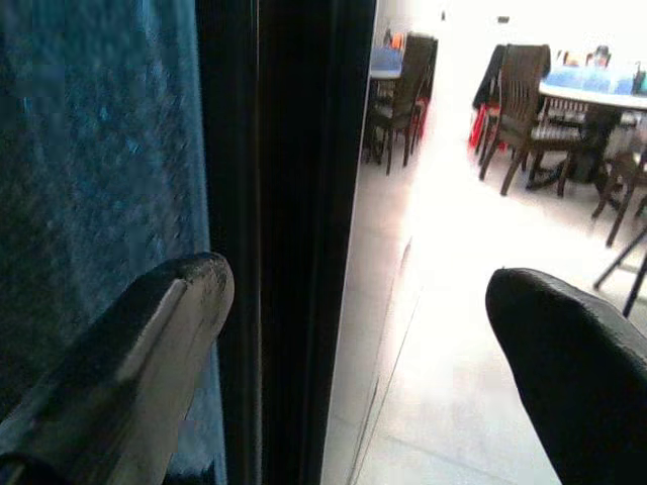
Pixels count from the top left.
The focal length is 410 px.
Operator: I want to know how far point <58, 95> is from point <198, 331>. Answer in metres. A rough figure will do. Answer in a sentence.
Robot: I get 0.22 m.
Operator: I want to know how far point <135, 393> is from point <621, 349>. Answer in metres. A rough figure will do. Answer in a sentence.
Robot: I get 0.07 m.
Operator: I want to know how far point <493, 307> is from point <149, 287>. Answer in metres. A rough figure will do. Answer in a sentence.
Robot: I get 0.08 m.
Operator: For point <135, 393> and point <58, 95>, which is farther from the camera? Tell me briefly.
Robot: point <58, 95>
